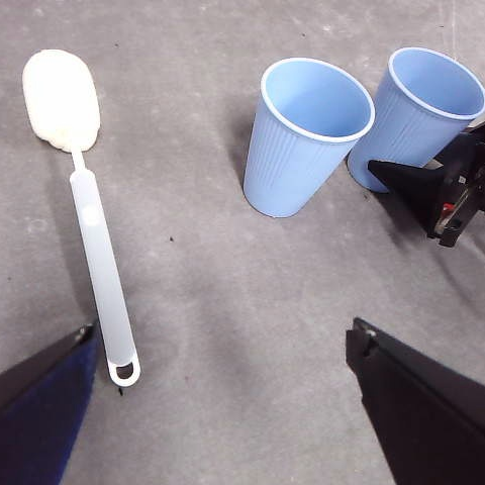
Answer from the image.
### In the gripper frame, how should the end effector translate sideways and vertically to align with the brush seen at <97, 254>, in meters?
Left 0.087m, then down 0.045m.

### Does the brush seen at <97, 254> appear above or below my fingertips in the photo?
Above.

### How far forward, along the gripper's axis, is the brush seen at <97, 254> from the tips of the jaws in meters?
0.176m.

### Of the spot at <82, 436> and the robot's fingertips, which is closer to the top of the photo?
The robot's fingertips.

